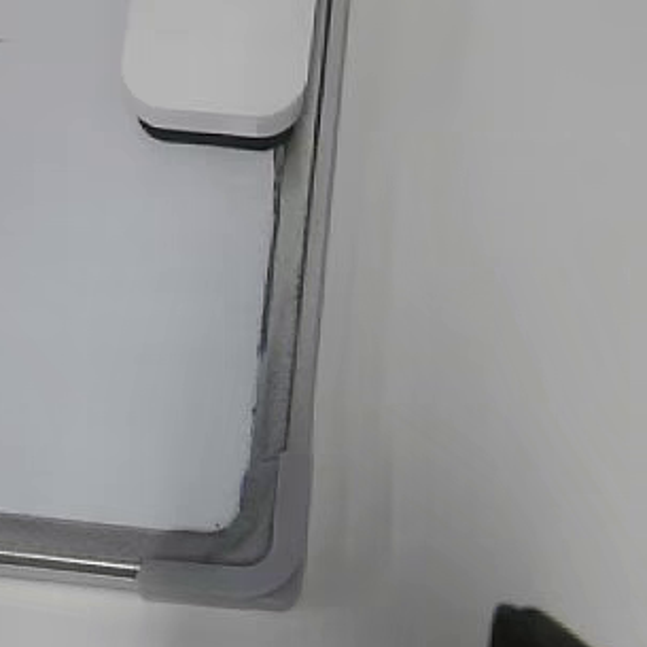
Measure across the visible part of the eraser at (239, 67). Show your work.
Physical size ≈ 6.0 cm
Endpoints: (121, 67), (308, 67)
Apparent size = 308 − 121 = 187 px
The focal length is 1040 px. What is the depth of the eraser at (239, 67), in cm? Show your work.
Distance from the camera = focal length × physical size ÷ apparent size = 1040 × 6.0 ÷ 187 = 33.4 cm
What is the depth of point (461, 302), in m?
0.343
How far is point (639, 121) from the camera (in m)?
0.365
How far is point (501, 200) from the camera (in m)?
0.356
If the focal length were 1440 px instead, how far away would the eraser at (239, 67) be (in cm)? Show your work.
Distance from the camera = focal length × physical size ÷ apparent size = 1440 × 6.0 ÷ 187 = 46.2 cm
